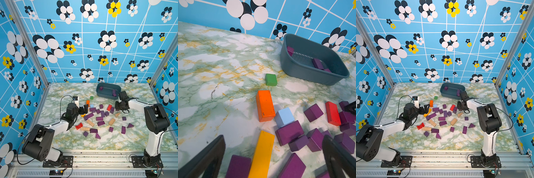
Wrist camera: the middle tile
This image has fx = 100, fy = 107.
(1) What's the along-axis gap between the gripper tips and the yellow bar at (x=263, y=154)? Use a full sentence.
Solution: Ignoring sideways offset, the yellow bar at (x=263, y=154) is ahead of the fingertips along the gripper's pointing direction by 0.041 metres.
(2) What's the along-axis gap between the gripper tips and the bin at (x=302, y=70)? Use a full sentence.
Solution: Ignoring sideways offset, the bin at (x=302, y=70) is ahead of the fingertips along the gripper's pointing direction by 0.223 metres.
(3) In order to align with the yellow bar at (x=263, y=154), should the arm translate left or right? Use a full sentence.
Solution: The yellow bar at (x=263, y=154) lies to the gripper's left.
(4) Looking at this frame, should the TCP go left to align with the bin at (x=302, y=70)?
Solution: no
